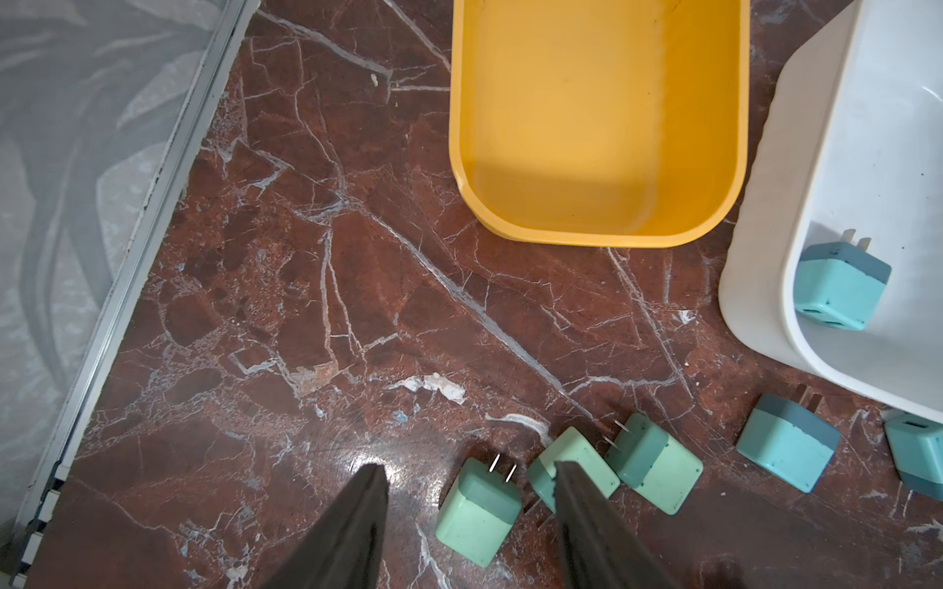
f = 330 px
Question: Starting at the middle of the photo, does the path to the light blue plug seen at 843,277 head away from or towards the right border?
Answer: Towards

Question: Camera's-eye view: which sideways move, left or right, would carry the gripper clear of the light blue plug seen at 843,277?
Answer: Left

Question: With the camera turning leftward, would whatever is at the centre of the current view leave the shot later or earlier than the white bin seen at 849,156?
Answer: Later

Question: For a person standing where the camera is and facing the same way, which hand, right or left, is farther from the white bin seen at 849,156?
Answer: Left

